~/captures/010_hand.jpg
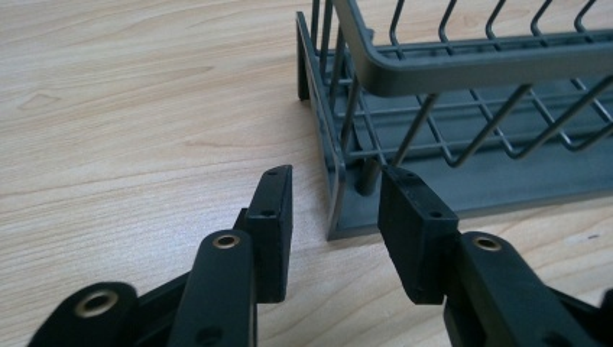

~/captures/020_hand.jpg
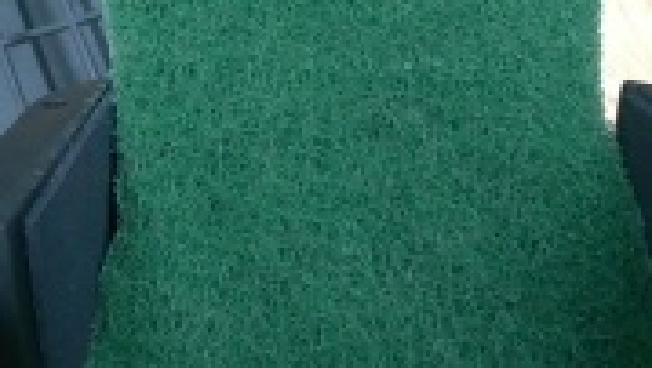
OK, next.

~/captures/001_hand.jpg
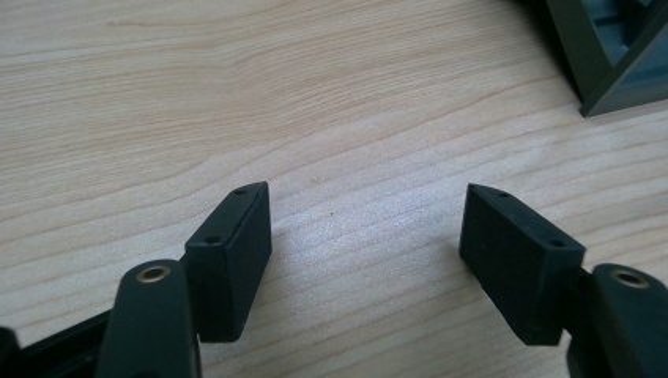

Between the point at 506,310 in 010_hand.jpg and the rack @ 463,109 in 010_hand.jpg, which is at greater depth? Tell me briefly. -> The rack @ 463,109 in 010_hand.jpg is further away.
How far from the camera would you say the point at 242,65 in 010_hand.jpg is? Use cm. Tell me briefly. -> Approximately 20.9 cm.
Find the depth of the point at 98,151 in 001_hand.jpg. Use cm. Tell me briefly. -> Estimated at 12.7 cm.
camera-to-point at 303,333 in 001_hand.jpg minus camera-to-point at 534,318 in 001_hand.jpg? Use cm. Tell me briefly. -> By about 3.0 cm.
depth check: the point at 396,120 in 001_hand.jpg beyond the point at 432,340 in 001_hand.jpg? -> yes
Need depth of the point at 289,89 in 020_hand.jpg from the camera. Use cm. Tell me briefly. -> 8.2 cm, roughly.
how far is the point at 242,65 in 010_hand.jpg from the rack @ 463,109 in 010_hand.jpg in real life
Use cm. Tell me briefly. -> roughly 14.0 cm
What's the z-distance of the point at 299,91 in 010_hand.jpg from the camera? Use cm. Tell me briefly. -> 19.1 cm.
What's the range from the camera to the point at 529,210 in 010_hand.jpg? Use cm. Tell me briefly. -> I'd estimate 16.7 cm.
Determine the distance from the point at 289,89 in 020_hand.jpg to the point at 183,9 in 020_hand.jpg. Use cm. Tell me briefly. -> Best guess: 1.4 cm.
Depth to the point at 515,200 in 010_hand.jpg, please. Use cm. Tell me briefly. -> Around 15.2 cm.
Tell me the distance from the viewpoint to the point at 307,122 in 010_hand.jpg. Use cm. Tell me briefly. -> It's about 18.8 cm away.
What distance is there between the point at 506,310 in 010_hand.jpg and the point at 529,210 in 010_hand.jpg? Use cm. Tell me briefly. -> About 14.5 cm, straight-line.
